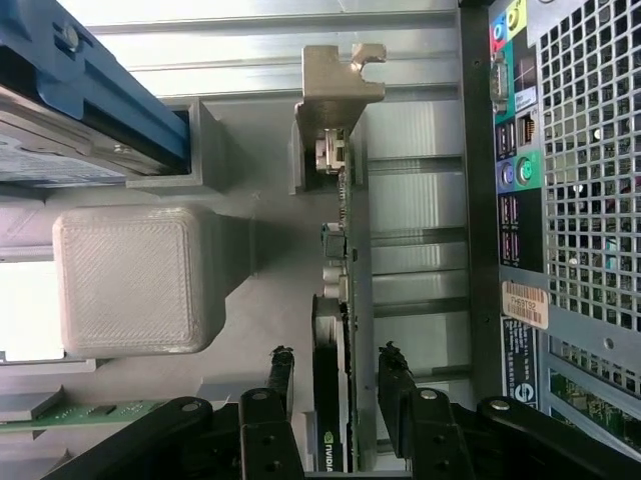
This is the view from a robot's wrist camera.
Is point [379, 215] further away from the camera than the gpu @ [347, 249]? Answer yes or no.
yes

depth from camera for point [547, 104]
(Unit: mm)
It's about 162 mm away.

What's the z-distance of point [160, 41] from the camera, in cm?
21.1 cm from the camera.

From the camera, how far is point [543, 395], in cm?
About 20.7 cm from the camera.

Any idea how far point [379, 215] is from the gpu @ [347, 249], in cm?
Somewhere around 8.5 cm.

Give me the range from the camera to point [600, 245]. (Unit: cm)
13.7 cm, roughly.

